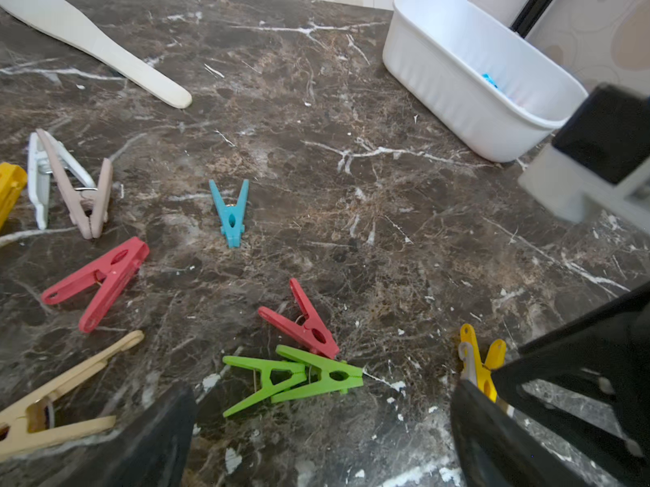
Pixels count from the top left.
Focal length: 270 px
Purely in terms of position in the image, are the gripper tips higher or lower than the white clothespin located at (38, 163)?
lower

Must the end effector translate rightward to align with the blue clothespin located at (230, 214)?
no

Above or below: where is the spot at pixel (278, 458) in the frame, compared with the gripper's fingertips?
below

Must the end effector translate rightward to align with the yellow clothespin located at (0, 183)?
no

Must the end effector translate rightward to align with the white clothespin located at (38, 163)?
no

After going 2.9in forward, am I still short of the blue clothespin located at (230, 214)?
yes

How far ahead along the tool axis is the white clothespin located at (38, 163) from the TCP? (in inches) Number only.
4.9

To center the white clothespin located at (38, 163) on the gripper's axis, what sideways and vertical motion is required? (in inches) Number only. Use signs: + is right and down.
-7.5, -1.9

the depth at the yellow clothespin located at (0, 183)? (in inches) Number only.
6.8

